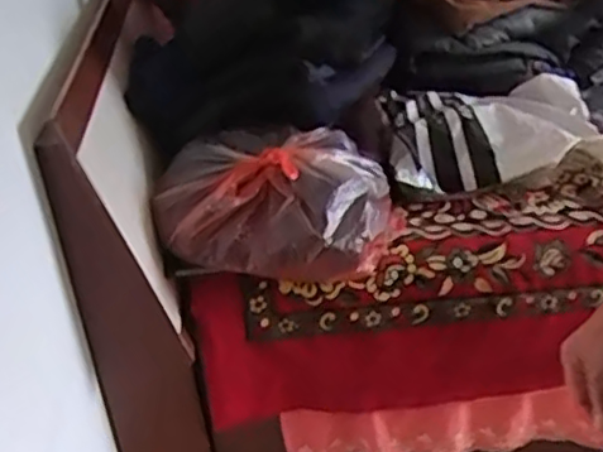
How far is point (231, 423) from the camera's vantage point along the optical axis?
4.308ft

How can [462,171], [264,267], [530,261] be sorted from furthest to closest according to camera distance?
[462,171]
[530,261]
[264,267]

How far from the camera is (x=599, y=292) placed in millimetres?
1308

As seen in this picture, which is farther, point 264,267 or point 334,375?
point 334,375

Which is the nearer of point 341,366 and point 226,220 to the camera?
point 226,220

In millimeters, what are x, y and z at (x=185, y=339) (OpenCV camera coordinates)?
(-188, 183, 1230)

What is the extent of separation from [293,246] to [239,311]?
0.687 feet

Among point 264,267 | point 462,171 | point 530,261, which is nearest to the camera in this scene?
point 264,267

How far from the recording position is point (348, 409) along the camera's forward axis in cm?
138.6

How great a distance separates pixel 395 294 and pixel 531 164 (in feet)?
1.146

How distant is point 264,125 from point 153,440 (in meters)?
0.641

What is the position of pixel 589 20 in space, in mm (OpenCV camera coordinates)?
(659, -471, 1753)

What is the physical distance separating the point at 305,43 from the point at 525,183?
49.5cm

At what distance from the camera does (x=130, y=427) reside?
1425 millimetres

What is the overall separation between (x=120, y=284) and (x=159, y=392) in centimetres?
25.5

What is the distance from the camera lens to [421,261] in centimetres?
127.4

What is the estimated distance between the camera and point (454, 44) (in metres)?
1.706

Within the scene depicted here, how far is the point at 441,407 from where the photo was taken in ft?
4.641

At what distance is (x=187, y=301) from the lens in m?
1.242

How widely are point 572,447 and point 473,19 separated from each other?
93.2cm

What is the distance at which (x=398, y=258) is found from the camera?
1.268 metres

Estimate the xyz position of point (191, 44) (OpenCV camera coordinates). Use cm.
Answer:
(-19.6, -32.3, 134.3)
